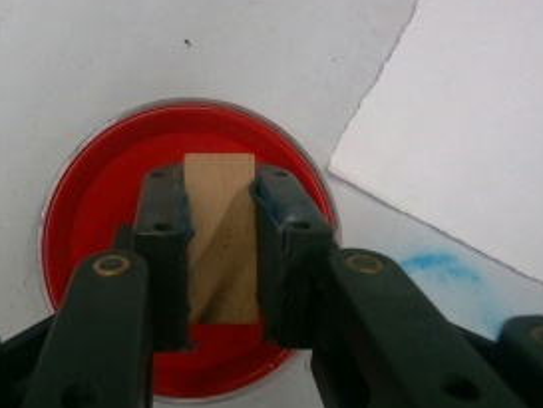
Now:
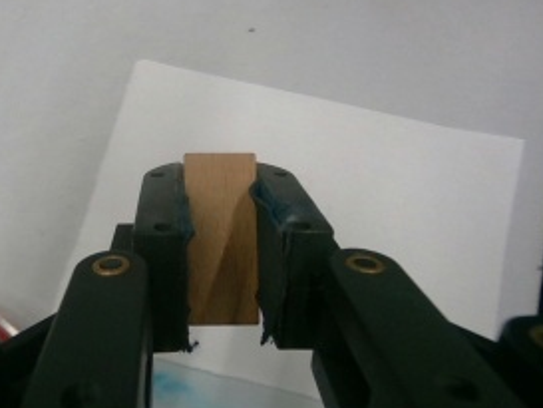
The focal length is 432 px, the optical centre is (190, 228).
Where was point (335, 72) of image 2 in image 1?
out of view
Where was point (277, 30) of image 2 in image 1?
out of view
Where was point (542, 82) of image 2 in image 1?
out of view
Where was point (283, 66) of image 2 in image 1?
out of view
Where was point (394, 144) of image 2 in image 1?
out of view
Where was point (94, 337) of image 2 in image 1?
on the gripper
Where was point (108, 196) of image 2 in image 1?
[427, 30]
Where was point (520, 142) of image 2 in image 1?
out of view
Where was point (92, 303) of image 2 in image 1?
on the gripper
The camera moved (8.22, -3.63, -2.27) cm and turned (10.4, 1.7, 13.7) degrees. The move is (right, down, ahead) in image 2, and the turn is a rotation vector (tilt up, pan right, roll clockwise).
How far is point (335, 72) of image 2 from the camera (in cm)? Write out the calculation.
In image 1: out of view, so can't triangulate
Depth ≈ 16.3 cm
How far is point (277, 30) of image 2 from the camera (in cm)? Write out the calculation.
In image 1: out of view, so can't triangulate
Depth ≈ 16.8 cm
